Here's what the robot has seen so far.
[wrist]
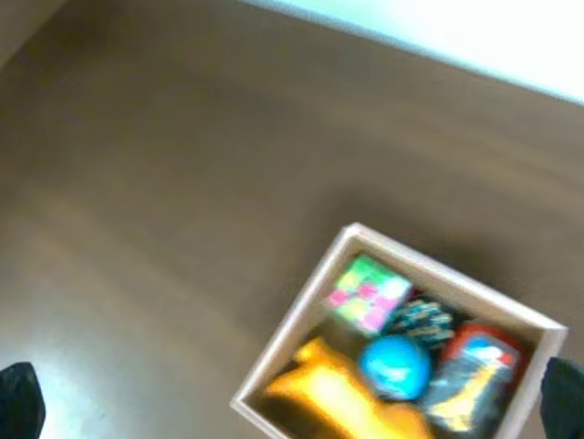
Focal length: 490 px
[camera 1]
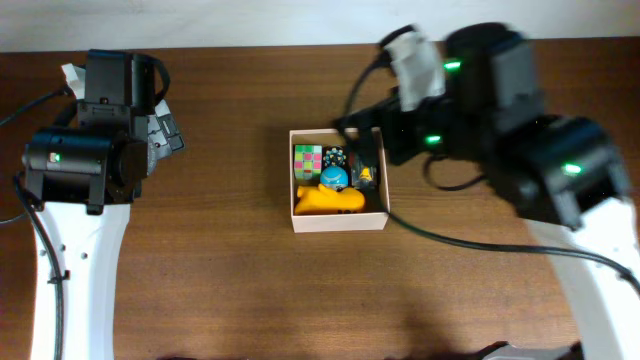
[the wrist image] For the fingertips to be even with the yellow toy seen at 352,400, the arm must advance 23.7 cm.
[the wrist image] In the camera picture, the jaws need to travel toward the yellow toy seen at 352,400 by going down.
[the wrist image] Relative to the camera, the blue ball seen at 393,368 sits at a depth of 42.5 cm.
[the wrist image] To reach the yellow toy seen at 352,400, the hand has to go right.
